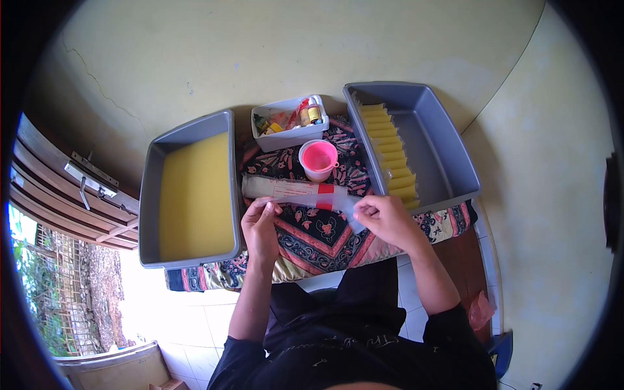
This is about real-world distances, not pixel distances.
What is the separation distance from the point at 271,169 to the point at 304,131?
137 mm

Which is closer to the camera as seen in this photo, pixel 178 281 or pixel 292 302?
pixel 178 281

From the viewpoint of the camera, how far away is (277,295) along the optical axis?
0.558 meters

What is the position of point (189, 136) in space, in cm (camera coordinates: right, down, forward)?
(-36.3, -19.3, 47.2)

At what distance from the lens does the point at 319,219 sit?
0.495 metres

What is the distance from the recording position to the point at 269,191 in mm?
491

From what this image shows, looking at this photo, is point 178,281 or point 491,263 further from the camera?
point 491,263

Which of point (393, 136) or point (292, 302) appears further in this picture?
point (292, 302)

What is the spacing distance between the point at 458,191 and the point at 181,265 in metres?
0.728

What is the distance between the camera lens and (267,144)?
0.502 meters

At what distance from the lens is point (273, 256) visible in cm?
36.1

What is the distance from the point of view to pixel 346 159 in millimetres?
537

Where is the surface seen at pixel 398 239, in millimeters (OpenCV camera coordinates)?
(134, 60, 297)

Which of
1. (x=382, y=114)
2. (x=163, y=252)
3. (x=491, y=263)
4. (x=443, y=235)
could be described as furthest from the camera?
(x=491, y=263)

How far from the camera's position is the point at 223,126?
474 millimetres

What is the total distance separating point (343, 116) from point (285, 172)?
256 millimetres

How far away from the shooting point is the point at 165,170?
1.604 feet

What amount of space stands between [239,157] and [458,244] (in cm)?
105.9

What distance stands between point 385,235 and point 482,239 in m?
0.992

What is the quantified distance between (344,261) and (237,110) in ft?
1.612

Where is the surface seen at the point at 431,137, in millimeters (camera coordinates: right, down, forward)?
(382, -215, 547)

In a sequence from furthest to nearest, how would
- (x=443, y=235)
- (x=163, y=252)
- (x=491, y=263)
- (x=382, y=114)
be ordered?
(x=491, y=263) > (x=382, y=114) > (x=443, y=235) > (x=163, y=252)

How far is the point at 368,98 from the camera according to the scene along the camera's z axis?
53.6cm
